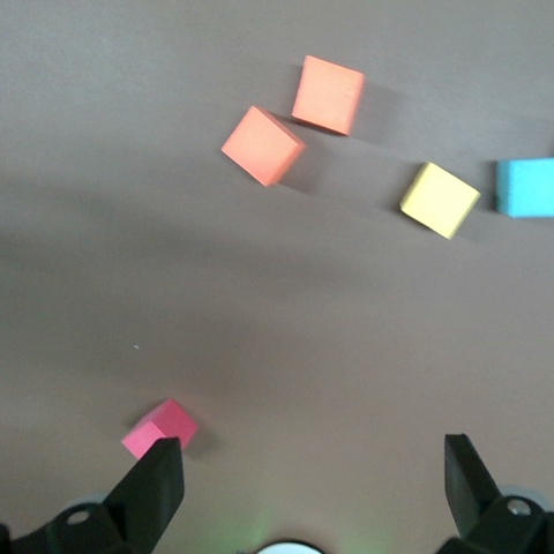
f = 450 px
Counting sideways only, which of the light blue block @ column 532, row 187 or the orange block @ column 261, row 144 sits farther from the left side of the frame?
The light blue block
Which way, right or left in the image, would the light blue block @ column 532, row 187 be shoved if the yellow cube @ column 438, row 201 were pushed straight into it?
Right
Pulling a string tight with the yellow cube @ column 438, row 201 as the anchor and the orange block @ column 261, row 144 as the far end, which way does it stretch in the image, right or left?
Left
